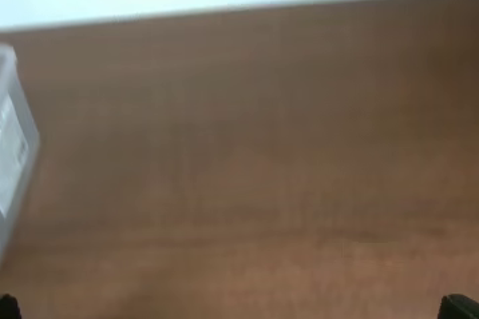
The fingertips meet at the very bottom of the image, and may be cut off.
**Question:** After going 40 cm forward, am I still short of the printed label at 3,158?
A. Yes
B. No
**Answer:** B

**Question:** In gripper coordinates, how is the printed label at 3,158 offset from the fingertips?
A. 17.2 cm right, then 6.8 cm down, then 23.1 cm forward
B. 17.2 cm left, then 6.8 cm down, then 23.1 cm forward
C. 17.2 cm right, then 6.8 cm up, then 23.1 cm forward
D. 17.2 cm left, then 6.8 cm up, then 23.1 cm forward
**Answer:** B

